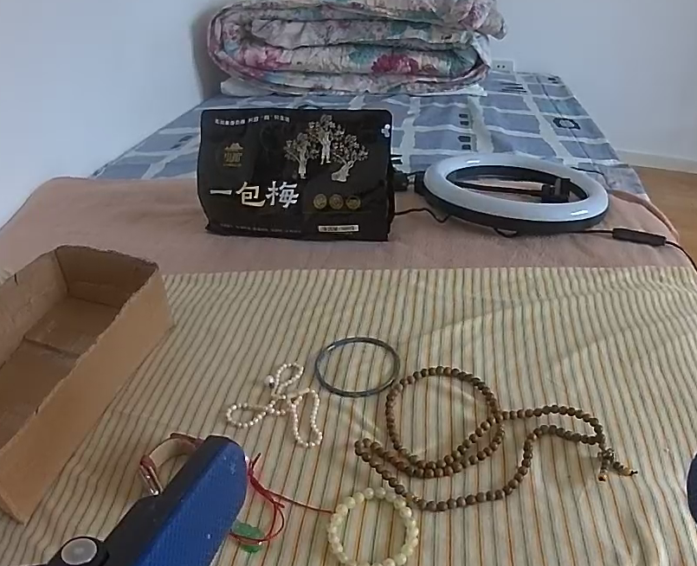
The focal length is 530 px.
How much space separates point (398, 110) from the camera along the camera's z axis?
116.4 cm

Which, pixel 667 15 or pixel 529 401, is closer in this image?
pixel 529 401

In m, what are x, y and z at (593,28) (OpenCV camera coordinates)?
(0.776, -0.860, 1.494)

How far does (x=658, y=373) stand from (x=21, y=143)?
95.1 cm

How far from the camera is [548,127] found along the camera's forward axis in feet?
3.508

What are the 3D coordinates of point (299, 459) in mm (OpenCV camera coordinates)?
(-38, 123, 364)

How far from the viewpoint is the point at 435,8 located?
1.128 metres

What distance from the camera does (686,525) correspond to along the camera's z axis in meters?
0.273

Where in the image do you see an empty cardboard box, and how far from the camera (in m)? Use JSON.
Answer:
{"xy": [35, 369], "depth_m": 0.448}

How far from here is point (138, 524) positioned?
3.13 inches

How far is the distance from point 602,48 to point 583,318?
58.03 inches

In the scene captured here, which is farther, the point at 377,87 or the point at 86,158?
the point at 377,87

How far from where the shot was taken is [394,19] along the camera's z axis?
3.895ft

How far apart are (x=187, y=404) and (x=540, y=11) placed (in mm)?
1649

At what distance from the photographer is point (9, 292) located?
47.2 centimetres

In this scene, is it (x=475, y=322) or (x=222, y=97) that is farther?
(x=222, y=97)

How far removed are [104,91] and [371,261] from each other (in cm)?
74.8

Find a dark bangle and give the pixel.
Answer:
(357, 366)

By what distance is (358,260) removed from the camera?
1.936 ft

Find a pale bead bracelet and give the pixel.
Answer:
(372,530)

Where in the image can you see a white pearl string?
(281,408)
